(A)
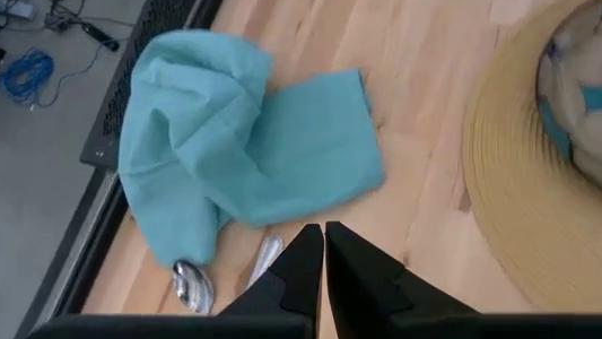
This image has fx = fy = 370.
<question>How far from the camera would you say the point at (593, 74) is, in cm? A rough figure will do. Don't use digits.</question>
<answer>thirty-three centimetres</answer>
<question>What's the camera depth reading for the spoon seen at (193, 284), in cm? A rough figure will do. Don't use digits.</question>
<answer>thirty-six centimetres</answer>
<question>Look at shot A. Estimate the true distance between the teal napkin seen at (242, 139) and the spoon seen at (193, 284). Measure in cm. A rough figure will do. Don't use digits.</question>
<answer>fifteen centimetres</answer>
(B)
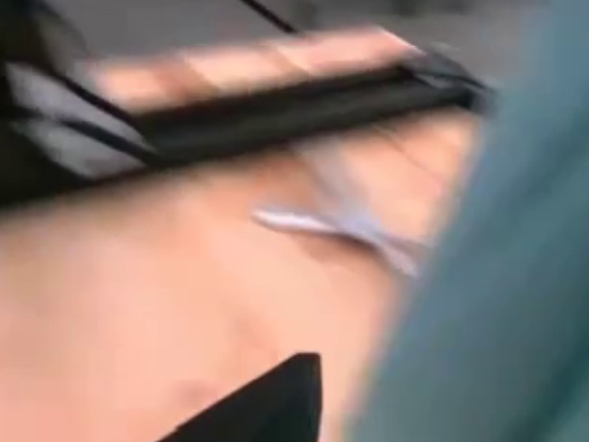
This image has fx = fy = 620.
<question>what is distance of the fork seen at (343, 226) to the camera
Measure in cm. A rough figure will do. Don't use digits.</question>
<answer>thirty-nine centimetres</answer>
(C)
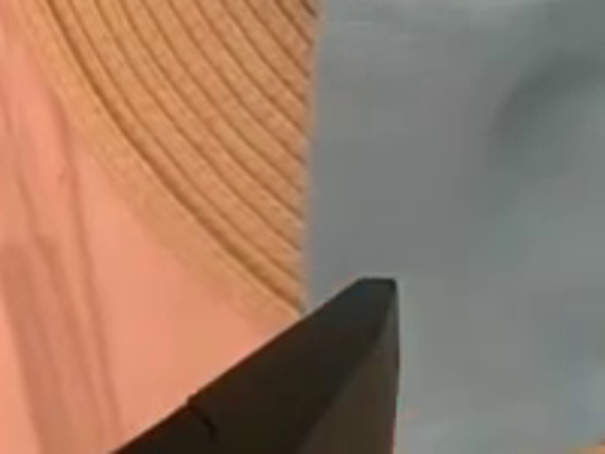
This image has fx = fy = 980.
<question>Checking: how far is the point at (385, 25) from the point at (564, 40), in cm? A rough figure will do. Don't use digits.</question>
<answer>four centimetres</answer>
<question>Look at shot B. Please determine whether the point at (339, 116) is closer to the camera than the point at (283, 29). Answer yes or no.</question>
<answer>yes</answer>
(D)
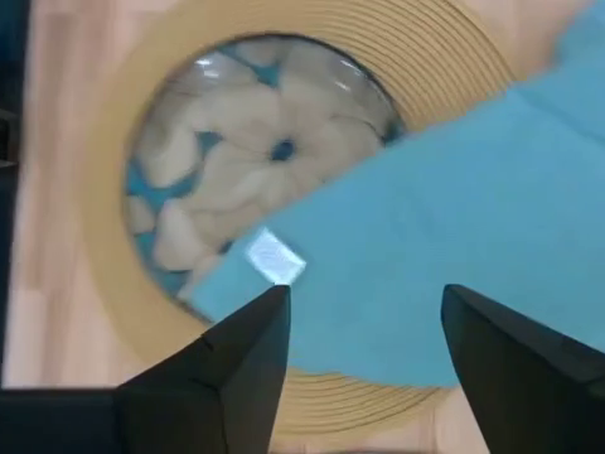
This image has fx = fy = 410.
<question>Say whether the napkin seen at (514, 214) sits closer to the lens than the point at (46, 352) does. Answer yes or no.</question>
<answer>yes</answer>
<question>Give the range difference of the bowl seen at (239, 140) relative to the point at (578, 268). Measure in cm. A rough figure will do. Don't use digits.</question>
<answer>seven centimetres</answer>
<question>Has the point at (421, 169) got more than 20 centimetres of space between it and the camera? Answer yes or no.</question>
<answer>yes</answer>
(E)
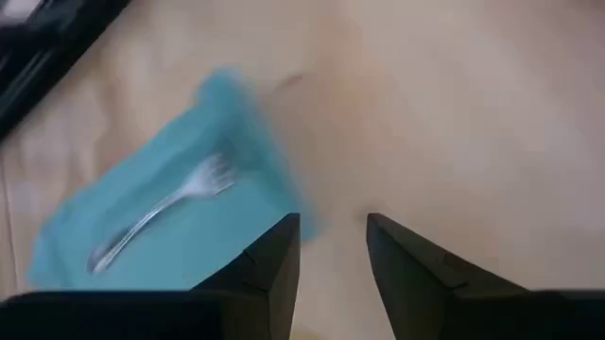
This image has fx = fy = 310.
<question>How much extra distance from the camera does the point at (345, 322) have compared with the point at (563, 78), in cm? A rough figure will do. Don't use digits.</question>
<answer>three centimetres</answer>
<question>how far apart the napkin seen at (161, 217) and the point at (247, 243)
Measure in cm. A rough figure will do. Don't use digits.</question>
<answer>eight centimetres</answer>
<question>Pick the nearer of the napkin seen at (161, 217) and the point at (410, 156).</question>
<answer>the point at (410, 156)</answer>
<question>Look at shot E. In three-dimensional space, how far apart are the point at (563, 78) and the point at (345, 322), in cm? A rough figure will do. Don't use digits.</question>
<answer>fifteen centimetres</answer>
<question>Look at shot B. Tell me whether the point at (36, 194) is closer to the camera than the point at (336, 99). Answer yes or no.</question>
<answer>yes</answer>
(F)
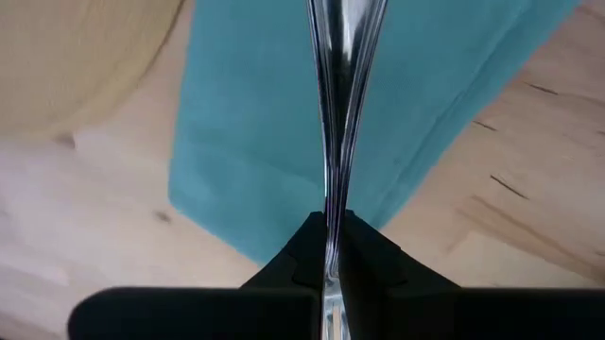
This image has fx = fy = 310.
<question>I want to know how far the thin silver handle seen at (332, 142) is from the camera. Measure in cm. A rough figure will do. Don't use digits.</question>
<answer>nine centimetres</answer>
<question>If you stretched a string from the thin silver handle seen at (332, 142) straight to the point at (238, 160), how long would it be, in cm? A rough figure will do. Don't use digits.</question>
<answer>eight centimetres</answer>
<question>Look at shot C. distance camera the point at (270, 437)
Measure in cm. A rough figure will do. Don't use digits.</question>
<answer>seven centimetres</answer>
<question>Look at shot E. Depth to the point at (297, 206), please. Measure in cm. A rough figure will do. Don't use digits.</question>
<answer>seventeen centimetres</answer>
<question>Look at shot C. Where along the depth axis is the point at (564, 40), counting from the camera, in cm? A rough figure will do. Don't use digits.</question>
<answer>twenty centimetres</answer>
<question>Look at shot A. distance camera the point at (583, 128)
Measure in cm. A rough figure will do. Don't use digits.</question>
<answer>thirty-one centimetres</answer>
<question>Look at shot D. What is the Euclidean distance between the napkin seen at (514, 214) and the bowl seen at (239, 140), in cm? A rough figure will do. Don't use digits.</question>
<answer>twenty centimetres</answer>
